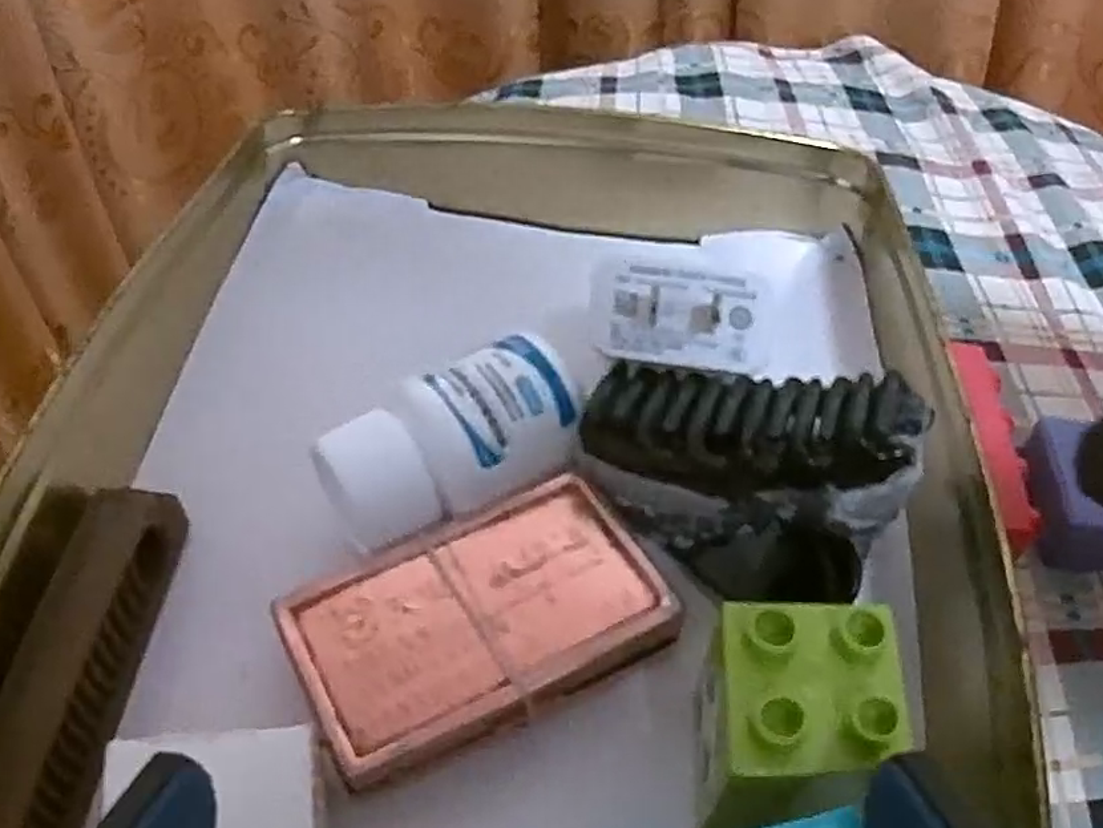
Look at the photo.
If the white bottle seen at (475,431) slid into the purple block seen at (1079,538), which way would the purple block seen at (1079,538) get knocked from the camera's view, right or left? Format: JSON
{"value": "right"}
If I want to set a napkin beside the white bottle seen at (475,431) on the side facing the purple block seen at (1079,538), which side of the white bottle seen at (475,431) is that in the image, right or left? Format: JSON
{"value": "right"}
